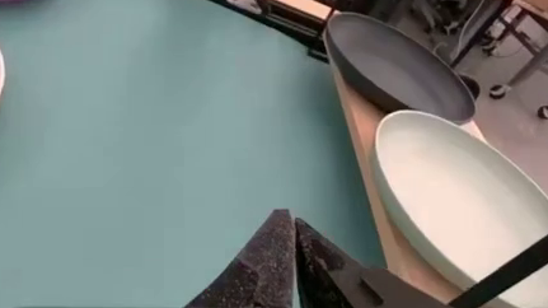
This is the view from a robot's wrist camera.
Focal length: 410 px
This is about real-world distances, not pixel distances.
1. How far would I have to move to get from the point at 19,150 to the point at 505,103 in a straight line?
Roughly 373.8cm in a straight line.
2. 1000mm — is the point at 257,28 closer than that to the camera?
yes
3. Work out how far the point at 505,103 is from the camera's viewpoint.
The point at 505,103 sits about 338.8cm away.
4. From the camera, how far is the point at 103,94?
Around 32.5cm.
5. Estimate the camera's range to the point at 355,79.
The camera is 42.6cm from the point at 355,79.
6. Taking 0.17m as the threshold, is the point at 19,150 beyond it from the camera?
yes
